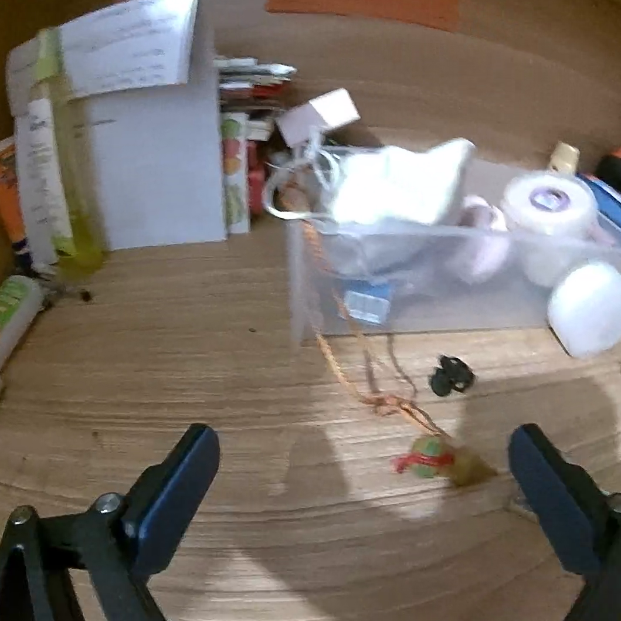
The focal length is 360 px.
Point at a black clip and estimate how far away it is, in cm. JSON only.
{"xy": [450, 377], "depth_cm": 18.6}
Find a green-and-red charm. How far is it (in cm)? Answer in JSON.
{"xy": [426, 463], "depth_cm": 14.3}
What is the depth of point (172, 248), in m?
0.282
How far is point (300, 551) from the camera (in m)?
0.122
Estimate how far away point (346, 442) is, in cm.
16.5
